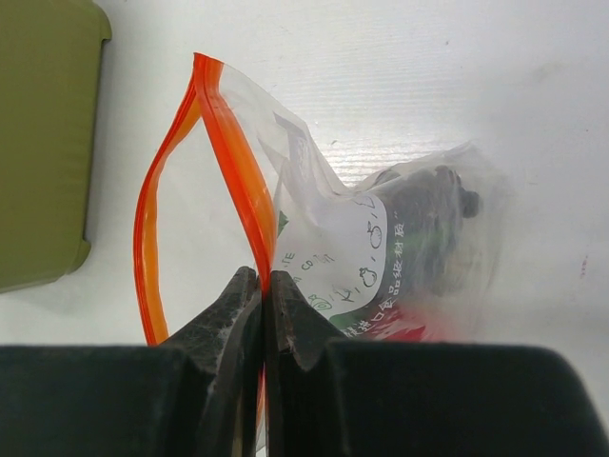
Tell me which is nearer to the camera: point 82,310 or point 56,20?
point 56,20

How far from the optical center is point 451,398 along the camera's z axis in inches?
1.28

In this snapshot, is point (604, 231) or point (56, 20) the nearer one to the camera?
point (604, 231)

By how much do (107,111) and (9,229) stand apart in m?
0.17

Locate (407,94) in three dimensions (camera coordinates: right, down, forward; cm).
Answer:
(8.3, -10.9, 34.1)

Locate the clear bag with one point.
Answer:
(327, 219)

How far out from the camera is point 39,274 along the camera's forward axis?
0.41m

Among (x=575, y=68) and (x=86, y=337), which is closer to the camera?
(x=575, y=68)

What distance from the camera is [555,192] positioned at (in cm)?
30.8

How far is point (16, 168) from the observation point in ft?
1.17

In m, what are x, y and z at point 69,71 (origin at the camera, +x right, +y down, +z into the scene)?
(-0.243, -0.162, 0.402)

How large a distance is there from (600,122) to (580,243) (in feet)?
0.28

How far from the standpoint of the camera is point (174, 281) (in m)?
0.43

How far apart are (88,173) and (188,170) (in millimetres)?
138

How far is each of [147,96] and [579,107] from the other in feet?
1.28

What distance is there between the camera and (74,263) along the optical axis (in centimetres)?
45.5

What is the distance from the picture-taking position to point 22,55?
1.131ft

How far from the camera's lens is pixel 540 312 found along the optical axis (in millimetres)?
313
